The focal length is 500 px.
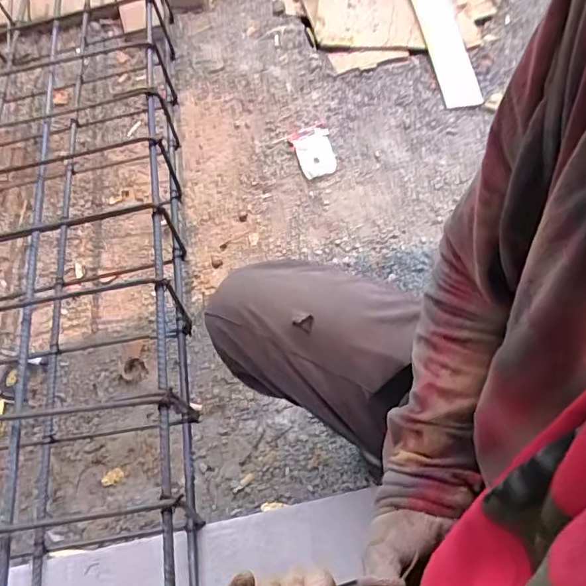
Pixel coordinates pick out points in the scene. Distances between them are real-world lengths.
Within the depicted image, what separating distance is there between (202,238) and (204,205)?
0.075m

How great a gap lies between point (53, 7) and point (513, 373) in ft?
4.016

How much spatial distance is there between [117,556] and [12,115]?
35.67 inches

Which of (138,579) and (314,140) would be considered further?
(314,140)

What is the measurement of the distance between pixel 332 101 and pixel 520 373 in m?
0.869

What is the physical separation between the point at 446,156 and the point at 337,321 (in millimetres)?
596

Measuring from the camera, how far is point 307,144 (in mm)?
992

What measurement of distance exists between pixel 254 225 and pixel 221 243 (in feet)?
0.233

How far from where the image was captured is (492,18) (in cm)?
109.6

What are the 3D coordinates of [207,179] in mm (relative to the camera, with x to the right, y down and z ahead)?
(-167, -220, 983)

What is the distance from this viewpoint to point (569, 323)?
0.249 m

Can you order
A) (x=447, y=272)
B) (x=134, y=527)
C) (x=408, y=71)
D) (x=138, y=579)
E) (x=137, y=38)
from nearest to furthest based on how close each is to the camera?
(x=447, y=272)
(x=138, y=579)
(x=134, y=527)
(x=137, y=38)
(x=408, y=71)

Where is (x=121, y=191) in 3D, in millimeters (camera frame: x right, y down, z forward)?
(-332, -196, 978)

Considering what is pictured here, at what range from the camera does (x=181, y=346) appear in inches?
24.62

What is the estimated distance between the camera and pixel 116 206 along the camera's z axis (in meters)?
0.969

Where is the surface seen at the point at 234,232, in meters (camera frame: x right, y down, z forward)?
(-0.108, -0.112, 0.932)

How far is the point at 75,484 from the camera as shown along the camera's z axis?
746 mm

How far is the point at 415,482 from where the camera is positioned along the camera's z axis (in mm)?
401

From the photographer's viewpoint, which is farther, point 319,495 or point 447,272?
point 319,495

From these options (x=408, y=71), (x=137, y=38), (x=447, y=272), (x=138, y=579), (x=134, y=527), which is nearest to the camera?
(x=447, y=272)

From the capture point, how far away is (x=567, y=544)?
0.580ft

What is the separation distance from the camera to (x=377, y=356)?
503 mm
